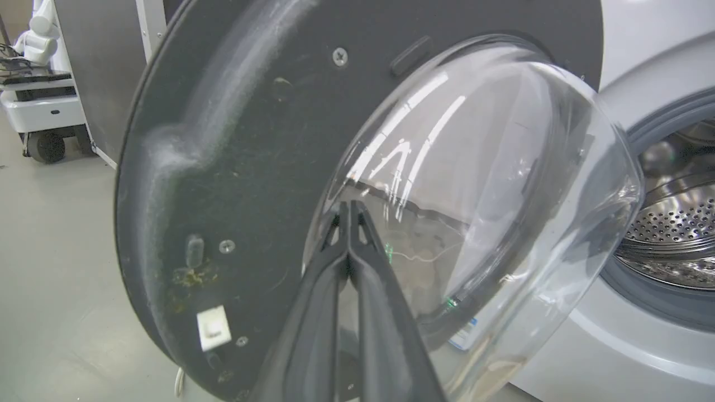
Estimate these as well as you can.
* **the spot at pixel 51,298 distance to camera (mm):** 571
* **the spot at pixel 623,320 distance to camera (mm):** 409
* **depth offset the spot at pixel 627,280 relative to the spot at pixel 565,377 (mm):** -85
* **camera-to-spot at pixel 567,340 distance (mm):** 454
